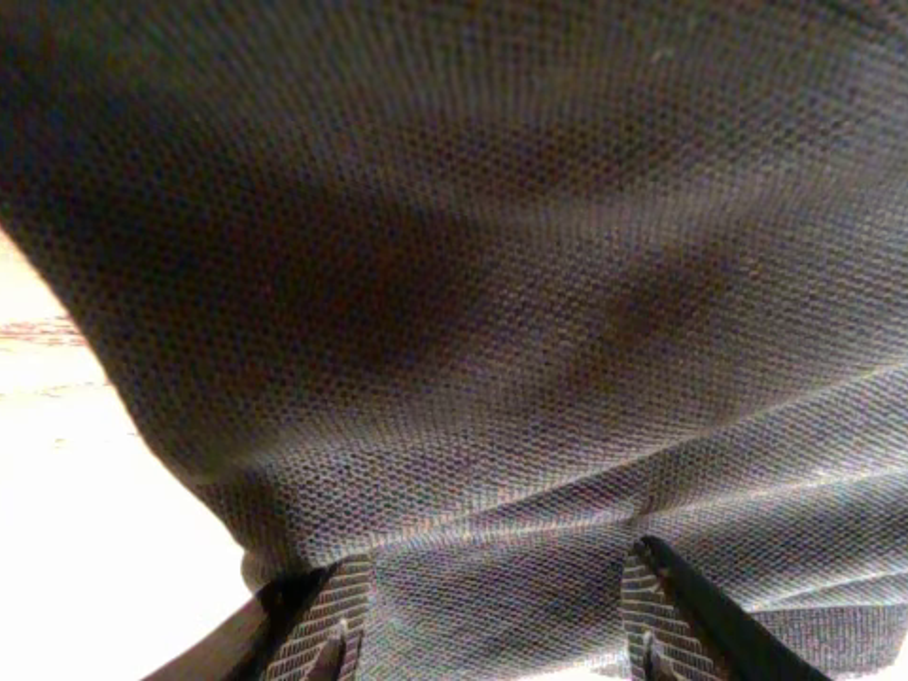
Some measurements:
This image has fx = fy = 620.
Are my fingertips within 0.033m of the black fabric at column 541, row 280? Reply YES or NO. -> NO.
